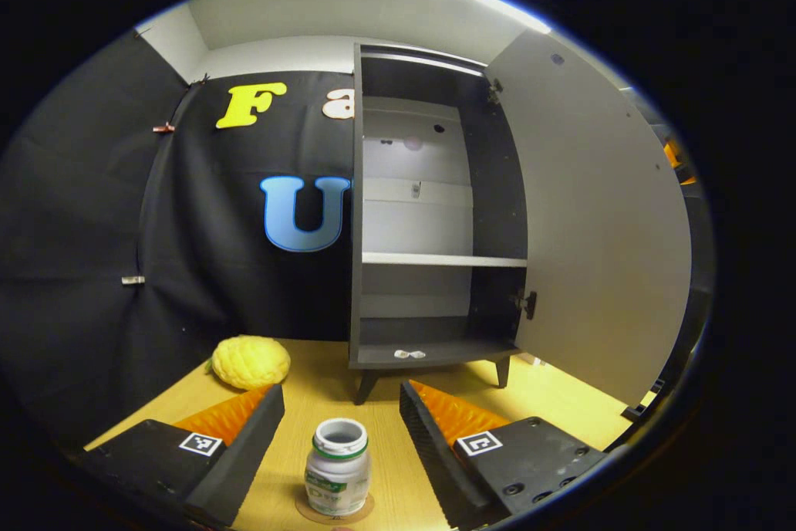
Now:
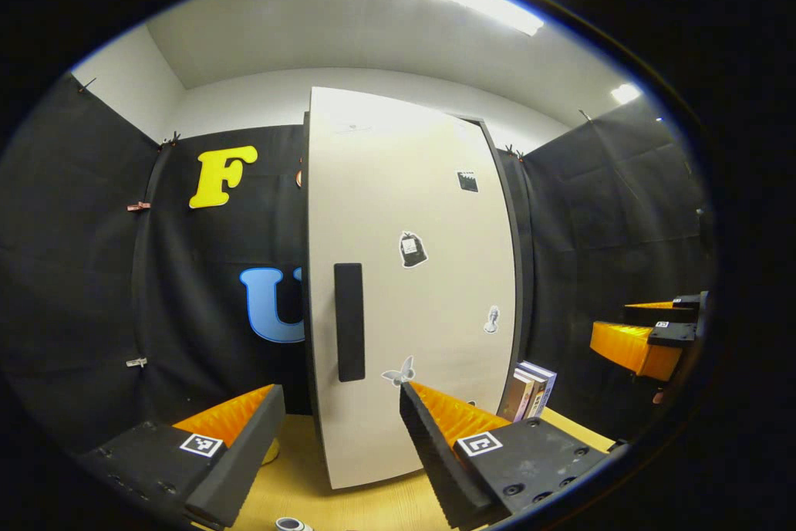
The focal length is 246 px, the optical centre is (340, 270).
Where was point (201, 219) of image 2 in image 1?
[225, 138]
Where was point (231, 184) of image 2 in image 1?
[260, 109]
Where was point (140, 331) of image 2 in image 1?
[143, 246]
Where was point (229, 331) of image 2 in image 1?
[242, 241]
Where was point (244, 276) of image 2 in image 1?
[264, 184]
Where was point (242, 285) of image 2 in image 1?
[262, 192]
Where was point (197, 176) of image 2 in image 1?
[226, 104]
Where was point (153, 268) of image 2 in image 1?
[168, 182]
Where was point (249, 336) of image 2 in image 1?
[263, 247]
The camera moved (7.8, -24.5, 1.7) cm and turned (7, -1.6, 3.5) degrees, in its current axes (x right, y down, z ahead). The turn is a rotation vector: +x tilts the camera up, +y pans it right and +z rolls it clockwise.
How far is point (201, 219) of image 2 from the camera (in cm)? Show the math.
Same point in image 1: (225, 138)
Lens distortion: too large to triangulate
Depth by eye ~ 83.3 cm
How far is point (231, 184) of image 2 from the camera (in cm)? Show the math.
Same point in image 1: (260, 109)
Lens distortion: too large to triangulate
Depth by eye ~ 85.8 cm
